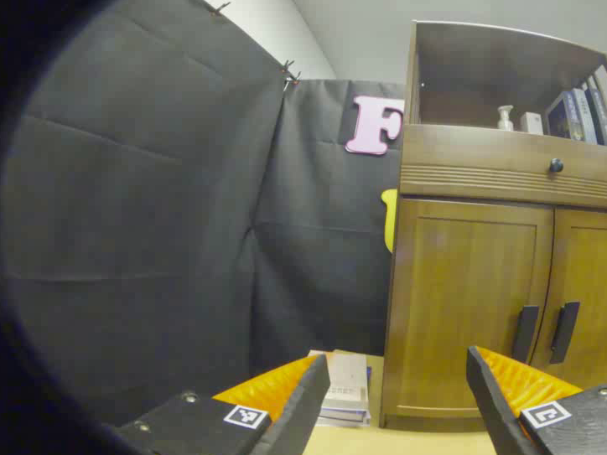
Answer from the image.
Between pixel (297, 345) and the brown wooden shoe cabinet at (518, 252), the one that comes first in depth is the brown wooden shoe cabinet at (518, 252).
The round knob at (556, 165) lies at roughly thirty centimetres from the camera.
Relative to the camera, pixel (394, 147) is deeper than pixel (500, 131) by sixty-nine centimetres.
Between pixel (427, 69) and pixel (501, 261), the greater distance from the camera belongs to pixel (427, 69).
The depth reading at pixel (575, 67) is thirty-three centimetres.
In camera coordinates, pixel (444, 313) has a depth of forty centimetres.
